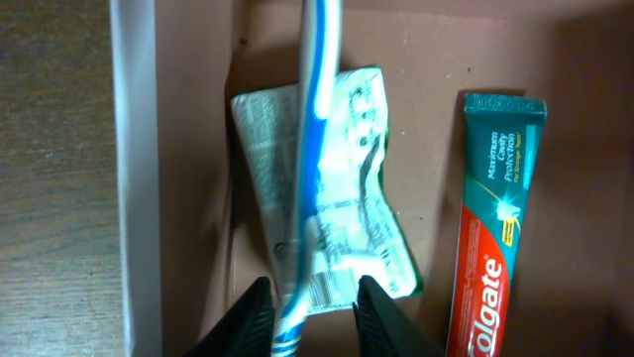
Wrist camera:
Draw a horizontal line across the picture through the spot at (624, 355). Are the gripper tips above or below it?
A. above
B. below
A
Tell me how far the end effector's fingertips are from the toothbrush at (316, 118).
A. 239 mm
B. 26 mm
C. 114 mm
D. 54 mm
D
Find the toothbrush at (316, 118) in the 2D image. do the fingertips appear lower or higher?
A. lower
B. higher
A
